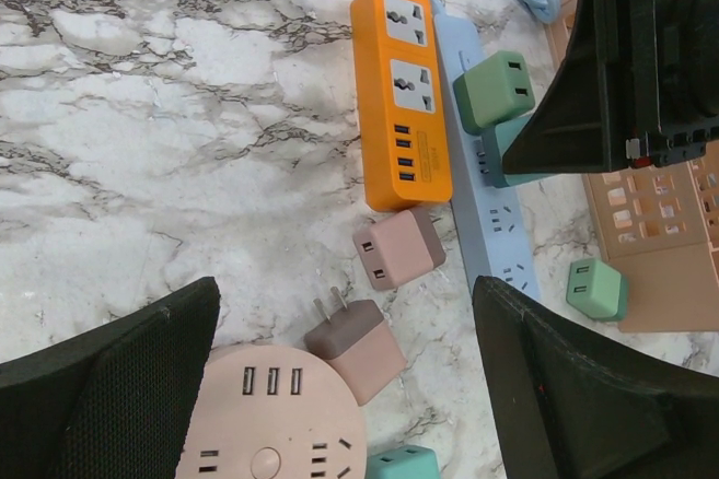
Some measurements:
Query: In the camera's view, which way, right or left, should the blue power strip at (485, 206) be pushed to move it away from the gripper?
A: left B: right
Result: B
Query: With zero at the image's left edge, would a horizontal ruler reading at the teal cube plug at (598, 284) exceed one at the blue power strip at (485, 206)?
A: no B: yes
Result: B
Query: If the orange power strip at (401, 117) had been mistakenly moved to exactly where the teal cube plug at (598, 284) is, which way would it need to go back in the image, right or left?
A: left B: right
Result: A
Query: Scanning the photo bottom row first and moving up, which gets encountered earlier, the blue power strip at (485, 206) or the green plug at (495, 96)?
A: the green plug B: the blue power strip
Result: B
